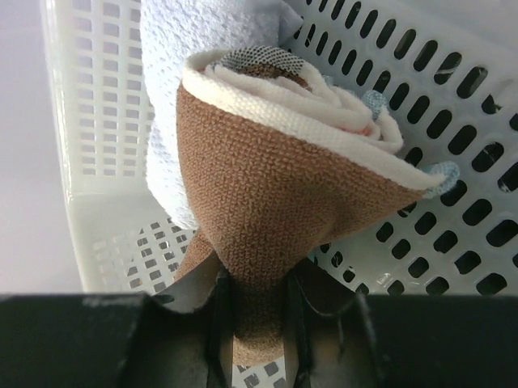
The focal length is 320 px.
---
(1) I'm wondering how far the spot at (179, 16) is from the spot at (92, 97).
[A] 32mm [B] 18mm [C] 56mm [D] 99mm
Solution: D
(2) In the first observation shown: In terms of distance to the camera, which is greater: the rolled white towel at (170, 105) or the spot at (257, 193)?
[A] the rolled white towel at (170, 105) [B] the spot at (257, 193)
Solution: A
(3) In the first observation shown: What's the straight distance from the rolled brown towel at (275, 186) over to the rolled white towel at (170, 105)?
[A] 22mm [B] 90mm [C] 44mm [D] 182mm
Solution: B
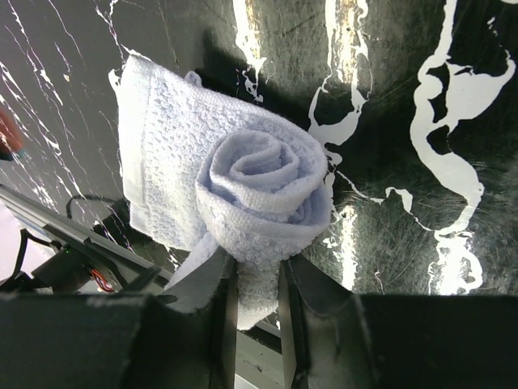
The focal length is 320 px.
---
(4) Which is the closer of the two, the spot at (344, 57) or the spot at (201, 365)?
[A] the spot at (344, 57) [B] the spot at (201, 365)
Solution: B
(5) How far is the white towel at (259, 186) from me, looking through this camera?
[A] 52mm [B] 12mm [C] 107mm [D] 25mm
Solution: C
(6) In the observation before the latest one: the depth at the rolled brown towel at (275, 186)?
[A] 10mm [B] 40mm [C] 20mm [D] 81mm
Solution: D
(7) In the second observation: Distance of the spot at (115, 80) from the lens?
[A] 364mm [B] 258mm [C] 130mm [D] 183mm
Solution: D
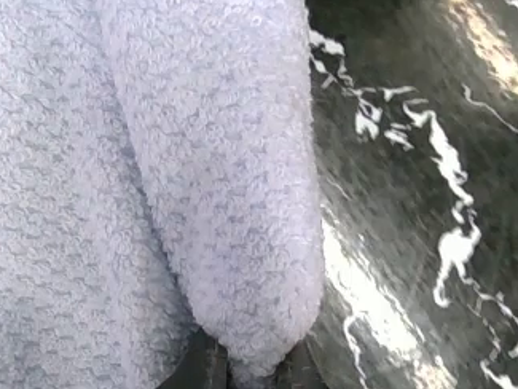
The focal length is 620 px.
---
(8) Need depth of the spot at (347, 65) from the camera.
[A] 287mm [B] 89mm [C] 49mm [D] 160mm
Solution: D
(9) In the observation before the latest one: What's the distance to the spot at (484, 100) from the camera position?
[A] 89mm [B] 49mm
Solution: A
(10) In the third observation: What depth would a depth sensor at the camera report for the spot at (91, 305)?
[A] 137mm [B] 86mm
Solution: A
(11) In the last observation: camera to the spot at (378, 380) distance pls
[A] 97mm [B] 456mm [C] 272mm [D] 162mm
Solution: D
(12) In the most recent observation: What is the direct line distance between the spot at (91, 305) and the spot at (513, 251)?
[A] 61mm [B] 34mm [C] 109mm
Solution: C
